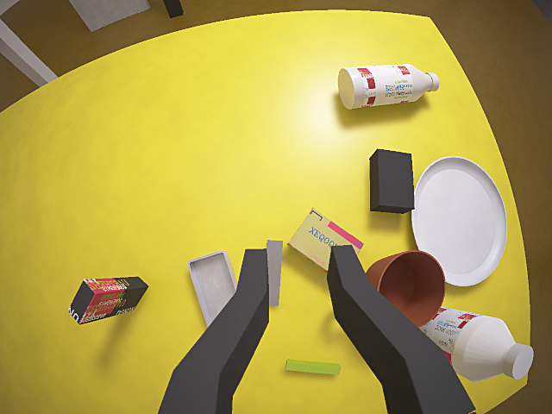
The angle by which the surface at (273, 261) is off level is 0°.
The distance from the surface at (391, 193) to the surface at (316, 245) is 107 mm.
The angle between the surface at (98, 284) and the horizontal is 90°.
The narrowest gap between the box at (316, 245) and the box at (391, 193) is 45 mm.
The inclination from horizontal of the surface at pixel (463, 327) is 90°.
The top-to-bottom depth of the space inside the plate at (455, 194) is 13 mm.
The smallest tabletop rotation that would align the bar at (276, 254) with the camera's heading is 7°.
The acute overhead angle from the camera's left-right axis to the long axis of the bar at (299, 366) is 9°.
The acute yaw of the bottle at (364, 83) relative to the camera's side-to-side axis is 13°.
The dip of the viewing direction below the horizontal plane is 78°.
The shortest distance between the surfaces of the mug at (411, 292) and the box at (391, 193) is 53 mm.
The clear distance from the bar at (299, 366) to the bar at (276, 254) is 69 mm.
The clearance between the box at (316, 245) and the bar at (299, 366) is 106 mm.
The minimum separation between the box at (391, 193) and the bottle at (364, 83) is 66 mm.
